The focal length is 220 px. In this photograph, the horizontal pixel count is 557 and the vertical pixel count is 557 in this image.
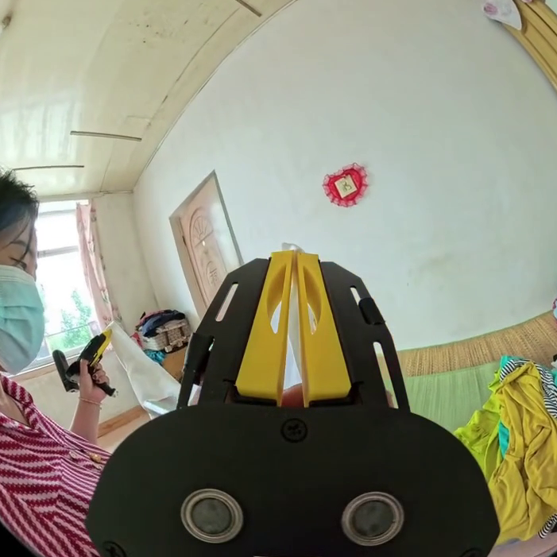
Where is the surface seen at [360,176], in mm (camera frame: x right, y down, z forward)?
(498, -617, 1210)

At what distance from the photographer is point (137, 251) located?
320.7 cm

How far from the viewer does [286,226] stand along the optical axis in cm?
159.9

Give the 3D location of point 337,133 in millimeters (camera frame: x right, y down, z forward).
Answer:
(367, -918, 1200)

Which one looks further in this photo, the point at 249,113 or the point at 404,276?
the point at 249,113

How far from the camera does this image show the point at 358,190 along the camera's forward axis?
1242mm

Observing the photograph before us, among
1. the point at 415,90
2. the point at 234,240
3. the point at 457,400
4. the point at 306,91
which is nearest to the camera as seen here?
the point at 457,400

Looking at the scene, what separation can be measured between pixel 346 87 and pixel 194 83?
61.86 inches

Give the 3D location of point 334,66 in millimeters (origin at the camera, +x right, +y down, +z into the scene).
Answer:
(354, -1406, 1028)

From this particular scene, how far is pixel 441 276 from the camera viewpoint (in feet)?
3.526

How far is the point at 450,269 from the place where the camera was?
1034 mm

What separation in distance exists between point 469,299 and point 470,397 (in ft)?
1.947

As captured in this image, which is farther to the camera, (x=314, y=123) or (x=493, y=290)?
(x=314, y=123)

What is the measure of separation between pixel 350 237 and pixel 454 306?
78.2 cm

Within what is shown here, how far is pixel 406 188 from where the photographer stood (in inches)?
42.32

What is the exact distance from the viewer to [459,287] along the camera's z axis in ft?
3.350

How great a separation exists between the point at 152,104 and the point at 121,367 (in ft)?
11.126

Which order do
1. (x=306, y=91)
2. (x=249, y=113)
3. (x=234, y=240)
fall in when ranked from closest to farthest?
(x=306, y=91)
(x=249, y=113)
(x=234, y=240)

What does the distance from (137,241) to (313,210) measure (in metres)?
3.100

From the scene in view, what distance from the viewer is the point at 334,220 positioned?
138.4 centimetres

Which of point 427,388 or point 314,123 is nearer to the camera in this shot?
point 427,388

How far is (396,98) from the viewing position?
92.5cm

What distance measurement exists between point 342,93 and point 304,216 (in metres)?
0.888
